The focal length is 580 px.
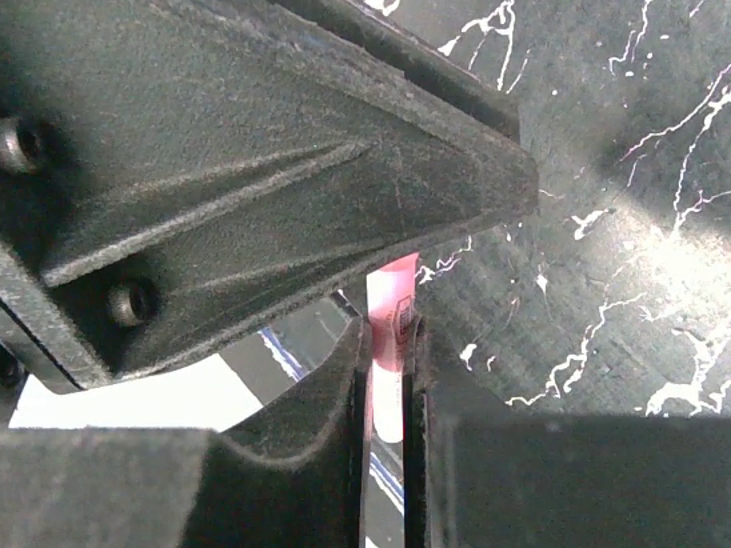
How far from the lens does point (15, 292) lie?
8.4cm

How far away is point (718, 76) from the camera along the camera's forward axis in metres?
0.185

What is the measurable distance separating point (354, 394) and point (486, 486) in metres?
0.062

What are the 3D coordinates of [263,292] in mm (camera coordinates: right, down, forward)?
(-17, 3, 104)

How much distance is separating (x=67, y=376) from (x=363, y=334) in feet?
0.182

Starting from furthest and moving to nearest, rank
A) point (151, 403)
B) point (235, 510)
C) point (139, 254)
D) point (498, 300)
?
point (151, 403), point (498, 300), point (139, 254), point (235, 510)

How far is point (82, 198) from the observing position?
0.300 feet

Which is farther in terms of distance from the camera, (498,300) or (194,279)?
(498,300)

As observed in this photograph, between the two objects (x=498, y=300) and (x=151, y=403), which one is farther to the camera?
(x=151, y=403)

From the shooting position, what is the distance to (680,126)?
0.197 metres

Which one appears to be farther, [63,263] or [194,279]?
[194,279]

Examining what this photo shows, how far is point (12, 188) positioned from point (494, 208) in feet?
0.239

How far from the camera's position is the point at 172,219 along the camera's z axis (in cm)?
8.7

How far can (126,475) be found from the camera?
34 mm

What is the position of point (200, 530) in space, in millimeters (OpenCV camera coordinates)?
(-10, 15, 36)

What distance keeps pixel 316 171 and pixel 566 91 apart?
6.47 inches

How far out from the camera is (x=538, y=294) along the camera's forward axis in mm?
255

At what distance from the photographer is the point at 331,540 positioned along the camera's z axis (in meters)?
0.064

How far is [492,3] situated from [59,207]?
19.5cm

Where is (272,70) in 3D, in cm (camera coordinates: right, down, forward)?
(-1.3, -2.8, 8.1)

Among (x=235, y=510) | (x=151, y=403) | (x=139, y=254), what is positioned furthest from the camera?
(x=151, y=403)

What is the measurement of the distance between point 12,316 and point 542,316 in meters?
0.215

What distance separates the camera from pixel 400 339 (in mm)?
137
